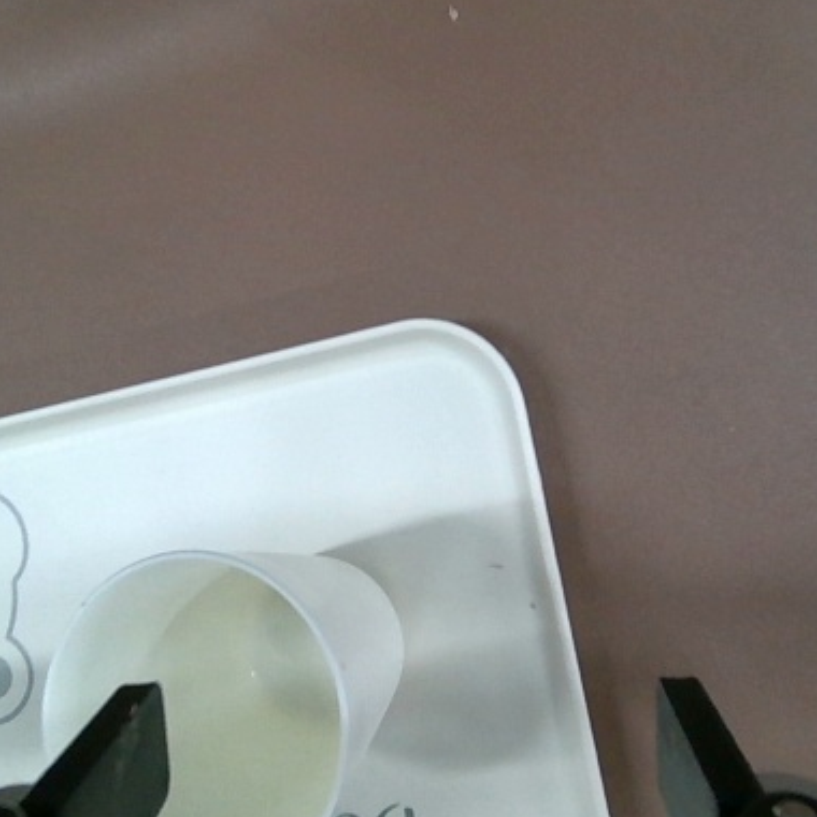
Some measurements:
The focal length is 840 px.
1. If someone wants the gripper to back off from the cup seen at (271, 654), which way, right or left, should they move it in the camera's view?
Right.
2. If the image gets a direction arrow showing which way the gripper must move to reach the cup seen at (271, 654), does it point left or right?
Left.
